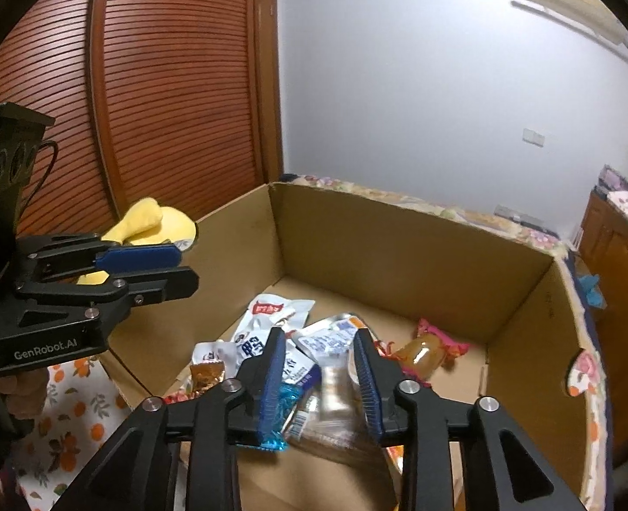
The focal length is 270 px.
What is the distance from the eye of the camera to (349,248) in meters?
0.276

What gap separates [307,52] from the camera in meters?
1.637

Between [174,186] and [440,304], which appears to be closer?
[440,304]

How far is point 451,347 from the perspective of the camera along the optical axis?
0.700 feet

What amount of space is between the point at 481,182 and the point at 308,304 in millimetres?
1874

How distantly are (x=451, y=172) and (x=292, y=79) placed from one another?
142.8 cm

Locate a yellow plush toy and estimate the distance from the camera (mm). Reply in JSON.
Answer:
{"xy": [147, 226], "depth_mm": 569}

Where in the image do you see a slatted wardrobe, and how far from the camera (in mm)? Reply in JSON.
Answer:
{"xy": [173, 108], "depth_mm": 722}

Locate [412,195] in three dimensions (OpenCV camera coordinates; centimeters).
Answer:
(74.8, -46.3, 192.2)

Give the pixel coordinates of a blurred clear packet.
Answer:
(335, 396)

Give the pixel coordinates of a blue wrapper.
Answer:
(282, 400)

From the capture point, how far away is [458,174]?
1655mm

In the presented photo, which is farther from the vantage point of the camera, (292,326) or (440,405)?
(292,326)

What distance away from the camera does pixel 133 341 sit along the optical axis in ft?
0.568

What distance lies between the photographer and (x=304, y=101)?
6.226 feet

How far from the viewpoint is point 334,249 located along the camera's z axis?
0.942 feet

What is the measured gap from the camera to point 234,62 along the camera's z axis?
86.1 centimetres

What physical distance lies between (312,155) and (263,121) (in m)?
1.067

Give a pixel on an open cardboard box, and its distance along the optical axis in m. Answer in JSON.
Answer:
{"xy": [391, 256], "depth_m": 0.254}

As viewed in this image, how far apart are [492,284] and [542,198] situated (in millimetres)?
1937

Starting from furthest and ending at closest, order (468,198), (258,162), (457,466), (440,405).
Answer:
(468,198)
(258,162)
(457,466)
(440,405)

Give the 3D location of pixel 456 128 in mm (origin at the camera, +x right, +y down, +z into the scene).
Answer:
(958, -875, 1491)
